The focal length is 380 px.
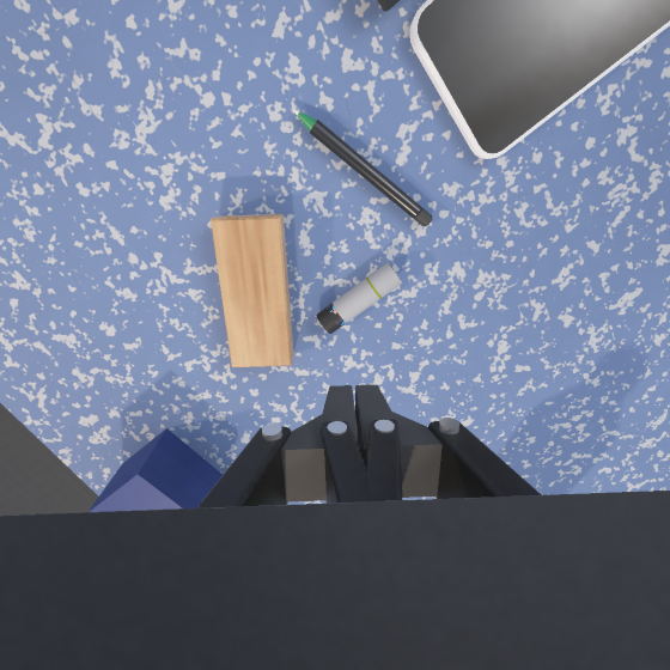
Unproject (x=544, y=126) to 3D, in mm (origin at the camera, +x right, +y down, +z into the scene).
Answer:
(106, -105, 189)

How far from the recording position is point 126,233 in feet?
0.67

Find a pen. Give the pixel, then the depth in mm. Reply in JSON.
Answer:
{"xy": [365, 169], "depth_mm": 188}

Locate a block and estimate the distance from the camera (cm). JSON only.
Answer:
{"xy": [254, 288], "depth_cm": 19.8}

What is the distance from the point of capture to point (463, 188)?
199mm

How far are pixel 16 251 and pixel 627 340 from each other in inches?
14.21

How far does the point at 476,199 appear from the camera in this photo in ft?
0.66

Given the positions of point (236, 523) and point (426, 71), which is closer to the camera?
point (236, 523)

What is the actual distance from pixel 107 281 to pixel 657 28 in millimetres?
297

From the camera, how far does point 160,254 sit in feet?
0.68

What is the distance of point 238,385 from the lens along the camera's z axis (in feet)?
0.79

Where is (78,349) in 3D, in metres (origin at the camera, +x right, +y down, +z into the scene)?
(-0.155, 0.009, 0.227)

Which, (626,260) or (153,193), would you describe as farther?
(626,260)

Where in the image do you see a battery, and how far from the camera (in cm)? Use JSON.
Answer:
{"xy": [359, 298], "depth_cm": 20.6}

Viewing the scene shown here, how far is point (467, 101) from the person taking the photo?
177mm

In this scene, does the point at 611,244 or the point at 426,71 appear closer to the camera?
the point at 426,71

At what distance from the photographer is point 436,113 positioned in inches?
7.32

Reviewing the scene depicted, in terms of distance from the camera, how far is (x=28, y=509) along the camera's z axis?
1.10 m

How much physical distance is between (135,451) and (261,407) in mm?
94

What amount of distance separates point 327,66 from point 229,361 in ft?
0.54
